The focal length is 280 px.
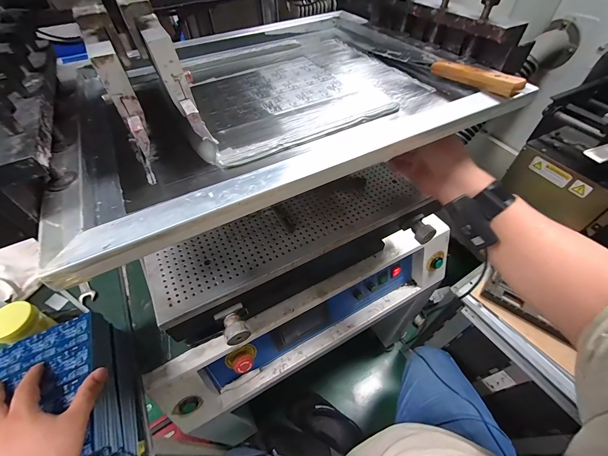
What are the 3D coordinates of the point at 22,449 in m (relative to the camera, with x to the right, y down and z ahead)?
(-0.283, 0.222, 0.279)

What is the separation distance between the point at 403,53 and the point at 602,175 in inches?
25.88

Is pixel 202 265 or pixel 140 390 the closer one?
pixel 202 265

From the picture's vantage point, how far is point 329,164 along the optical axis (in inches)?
10.30

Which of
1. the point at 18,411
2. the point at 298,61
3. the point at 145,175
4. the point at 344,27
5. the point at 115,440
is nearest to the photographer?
the point at 145,175

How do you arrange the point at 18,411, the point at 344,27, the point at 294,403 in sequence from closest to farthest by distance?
the point at 18,411
the point at 344,27
the point at 294,403

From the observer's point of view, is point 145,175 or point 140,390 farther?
point 140,390

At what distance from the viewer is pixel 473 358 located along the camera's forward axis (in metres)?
0.836

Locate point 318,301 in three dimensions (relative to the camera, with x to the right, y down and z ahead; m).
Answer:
(0.028, 0.148, 0.560)

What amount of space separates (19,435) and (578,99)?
4.006ft

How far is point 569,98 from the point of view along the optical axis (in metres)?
0.720

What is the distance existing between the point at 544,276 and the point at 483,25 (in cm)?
31.2

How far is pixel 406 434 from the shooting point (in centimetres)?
41.6

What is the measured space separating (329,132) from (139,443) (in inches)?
19.94

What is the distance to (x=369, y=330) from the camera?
119.3 cm

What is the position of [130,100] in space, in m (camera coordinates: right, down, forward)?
(-0.146, -0.107, 0.233)

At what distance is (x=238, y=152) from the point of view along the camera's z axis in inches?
11.20

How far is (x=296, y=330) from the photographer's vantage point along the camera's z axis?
0.621 meters

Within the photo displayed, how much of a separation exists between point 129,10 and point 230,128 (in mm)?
132

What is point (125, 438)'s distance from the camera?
382 millimetres

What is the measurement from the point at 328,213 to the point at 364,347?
0.921 meters

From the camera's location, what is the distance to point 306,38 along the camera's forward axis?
1.690 feet
